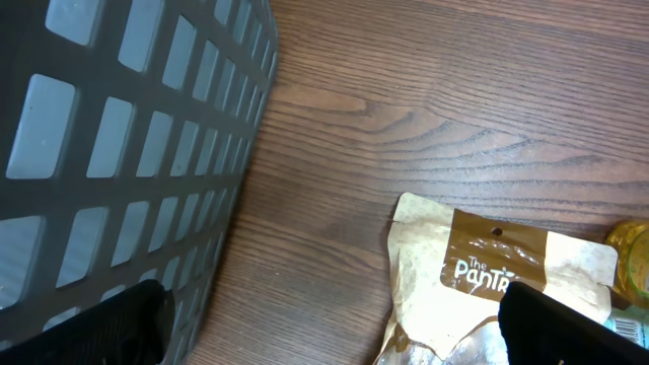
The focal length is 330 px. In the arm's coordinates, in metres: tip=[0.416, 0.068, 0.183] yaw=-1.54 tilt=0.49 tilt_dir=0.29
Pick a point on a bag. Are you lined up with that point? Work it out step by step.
Bag: pixel (496, 274)
Going straight down, the gripper lands at: (355, 227)
Offset right in the picture ≈ 0.102 m
Offset up in the picture ≈ -0.028 m
Picture right, in the arm's axes = (cos(yaw), sin(yaw)) = (cos(-1.54), sin(-1.54)) = (0.031, -1.000)
Picture up, in the arm's axes = (-sin(yaw), cos(yaw)) = (1.000, 0.031)
Move = offset right × picture right + offset up × picture up = 0.102 × (0.031, -1.000) + (-0.028) × (1.000, 0.031) = (-0.025, -0.103) m
Target = tip + move = (0.416, 0.068) + (-0.025, -0.103) = (0.391, -0.035) m
Distance to move = √((-0.025)² + (-0.103)²) = 0.106 m
Lined up (within 0.02 m)? 0.106 ≥ 0.02, so no
